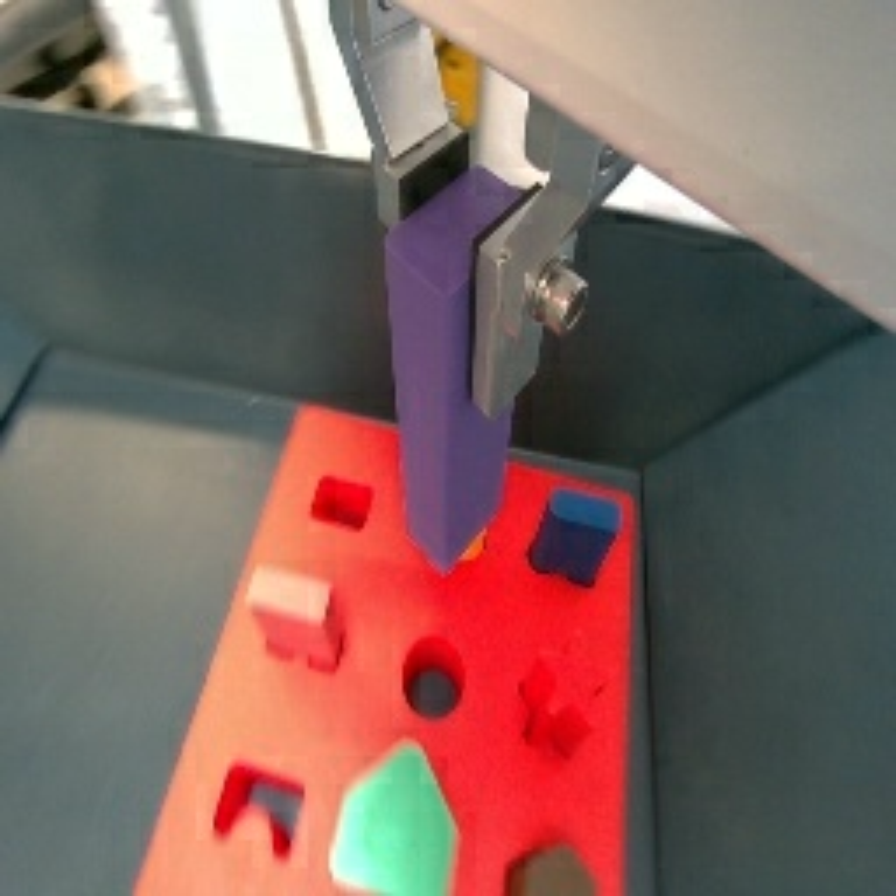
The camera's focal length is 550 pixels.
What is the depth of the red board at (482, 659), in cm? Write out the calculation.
True span ~ 23.4 cm
Edge pixels: (218, 652), (627, 664)
Apparent span = sqrt((627 - 218)**2 + (664 - 652)**2) = 409 px
Depth = focal length * true span / apparent span = 550 * 23.4 / 409 = 31.5 cm
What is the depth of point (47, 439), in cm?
41.7
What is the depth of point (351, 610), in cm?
32.0
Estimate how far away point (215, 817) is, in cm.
27.4
